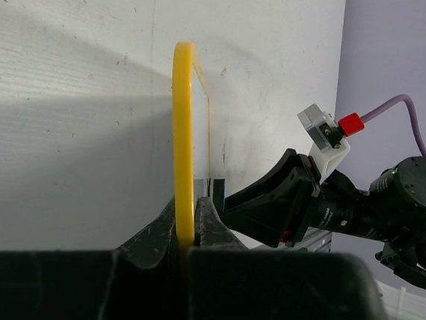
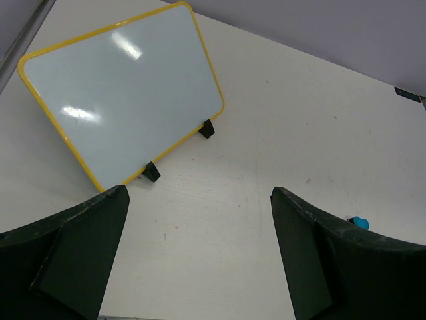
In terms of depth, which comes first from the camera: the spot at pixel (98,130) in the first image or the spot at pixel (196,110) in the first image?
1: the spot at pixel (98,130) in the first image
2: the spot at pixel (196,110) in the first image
1
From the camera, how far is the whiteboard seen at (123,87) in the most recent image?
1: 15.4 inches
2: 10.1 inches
1
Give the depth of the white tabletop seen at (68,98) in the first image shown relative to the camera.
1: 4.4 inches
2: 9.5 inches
2
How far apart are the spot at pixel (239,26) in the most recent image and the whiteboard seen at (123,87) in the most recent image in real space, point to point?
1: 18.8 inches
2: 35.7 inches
1
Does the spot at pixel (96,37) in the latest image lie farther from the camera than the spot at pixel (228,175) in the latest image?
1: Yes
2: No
2
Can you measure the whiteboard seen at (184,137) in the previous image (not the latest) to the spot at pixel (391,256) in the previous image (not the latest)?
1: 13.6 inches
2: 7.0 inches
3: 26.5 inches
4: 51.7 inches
1
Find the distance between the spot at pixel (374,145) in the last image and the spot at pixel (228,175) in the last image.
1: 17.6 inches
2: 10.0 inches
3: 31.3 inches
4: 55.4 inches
1
